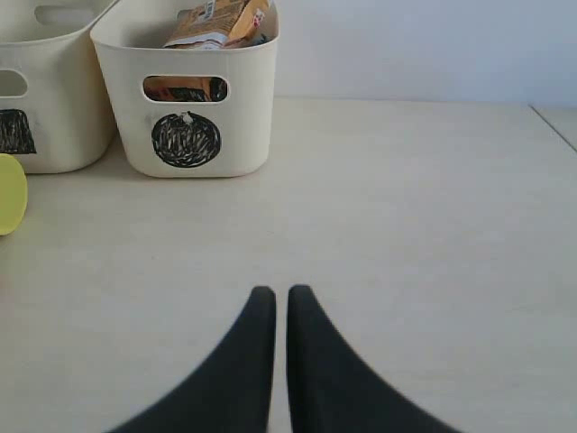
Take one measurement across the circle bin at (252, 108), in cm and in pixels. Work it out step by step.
Actual span ~ 15.7 cm
Edge pixels: (107, 88), (273, 88)
Span in pixels = 273 - 107 = 166 px
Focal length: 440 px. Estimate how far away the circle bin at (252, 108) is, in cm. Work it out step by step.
Depth = focal length * actual span / span in pixels = 440 * 15.7 / 166 = 41.6 cm
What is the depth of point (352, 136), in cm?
57.9
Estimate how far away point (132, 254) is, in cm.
38.7
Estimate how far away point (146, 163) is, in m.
0.465
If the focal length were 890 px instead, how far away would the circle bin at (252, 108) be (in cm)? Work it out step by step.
Depth = focal length * actual span / span in pixels = 890 * 15.7 / 166 = 84.2 cm
